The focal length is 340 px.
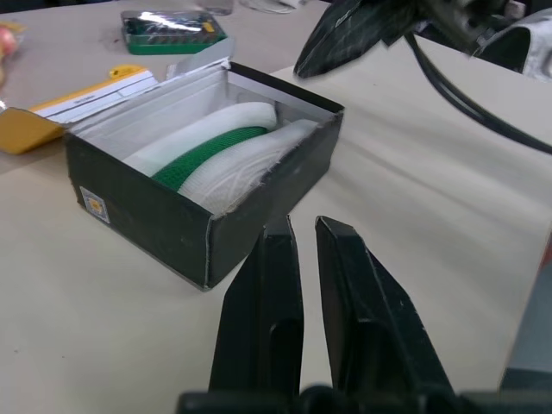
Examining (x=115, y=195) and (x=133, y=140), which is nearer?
(x=115, y=195)

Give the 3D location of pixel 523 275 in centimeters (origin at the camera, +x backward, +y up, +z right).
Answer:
(-26.8, -5.4, 20.0)

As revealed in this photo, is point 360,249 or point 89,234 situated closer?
point 360,249

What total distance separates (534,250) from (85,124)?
1.221 feet

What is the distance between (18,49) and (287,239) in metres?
0.519

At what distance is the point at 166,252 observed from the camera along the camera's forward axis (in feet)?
0.718

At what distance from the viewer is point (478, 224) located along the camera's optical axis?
0.304 m

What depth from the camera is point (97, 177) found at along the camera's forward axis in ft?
0.712

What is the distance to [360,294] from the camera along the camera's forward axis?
6.5 centimetres

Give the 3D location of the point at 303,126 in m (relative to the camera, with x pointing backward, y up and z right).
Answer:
(-0.289, 0.070, 0.024)

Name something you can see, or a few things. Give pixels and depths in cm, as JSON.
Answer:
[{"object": "shoes", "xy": [228, 147], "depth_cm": 25.1}]

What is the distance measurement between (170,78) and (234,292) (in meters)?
0.260

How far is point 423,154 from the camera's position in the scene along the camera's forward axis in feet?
1.213

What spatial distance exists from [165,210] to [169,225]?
11 millimetres

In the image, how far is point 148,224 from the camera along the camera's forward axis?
0.698 ft

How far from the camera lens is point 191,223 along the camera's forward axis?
0.189m

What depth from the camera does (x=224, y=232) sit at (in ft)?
0.638

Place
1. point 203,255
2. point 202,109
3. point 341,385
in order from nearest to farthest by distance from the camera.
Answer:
point 341,385, point 203,255, point 202,109
